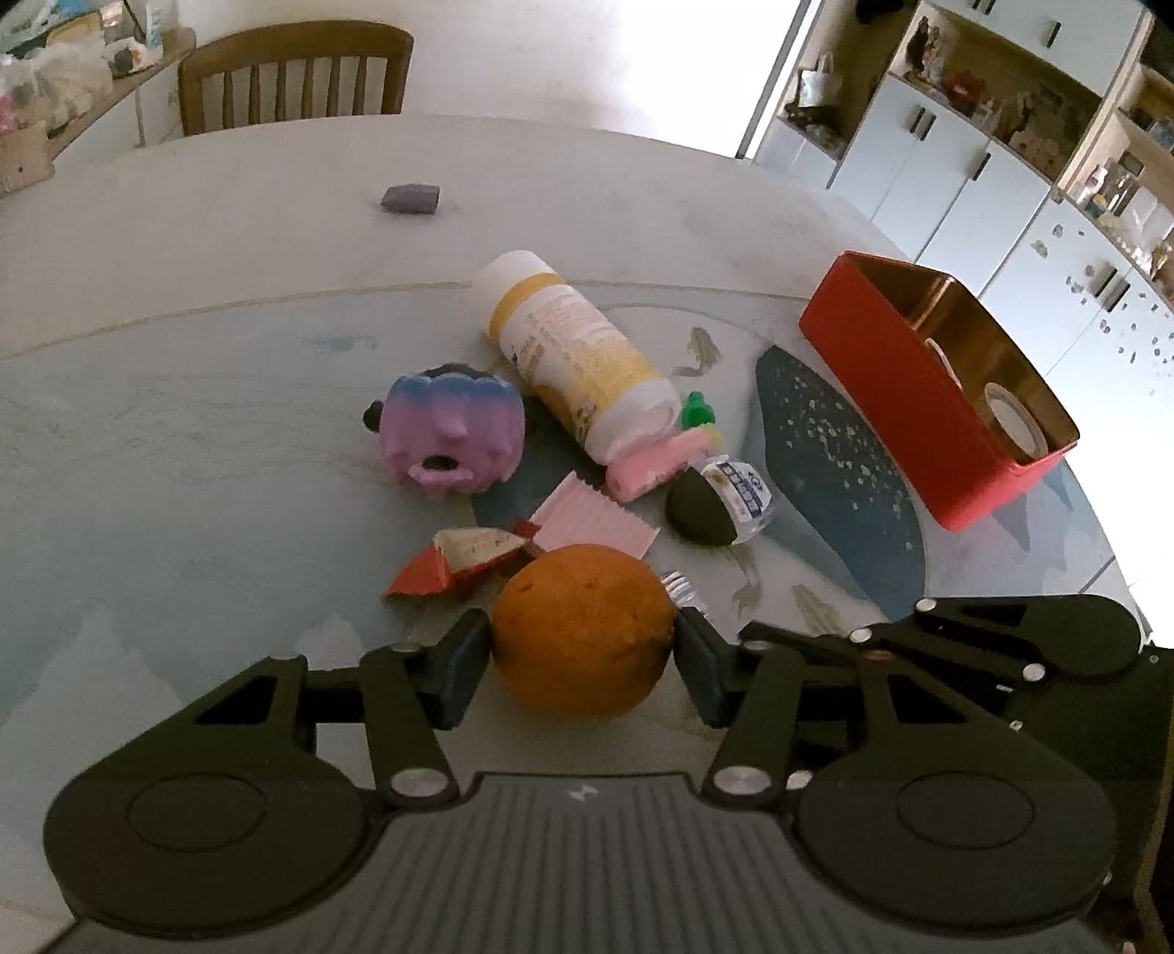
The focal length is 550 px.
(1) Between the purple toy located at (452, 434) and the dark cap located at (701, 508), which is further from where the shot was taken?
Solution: Farther: the dark cap
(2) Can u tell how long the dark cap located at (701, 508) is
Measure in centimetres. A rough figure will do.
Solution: around 3 centimetres
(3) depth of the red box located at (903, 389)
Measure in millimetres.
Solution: Somewhere near 281 millimetres.
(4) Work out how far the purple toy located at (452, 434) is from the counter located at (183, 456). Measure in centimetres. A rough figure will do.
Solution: My estimate is 13 centimetres.
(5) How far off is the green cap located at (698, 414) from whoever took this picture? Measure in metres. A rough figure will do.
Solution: 0.25 metres or so.
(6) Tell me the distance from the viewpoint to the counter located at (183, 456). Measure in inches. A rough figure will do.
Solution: Estimated at 7 inches.
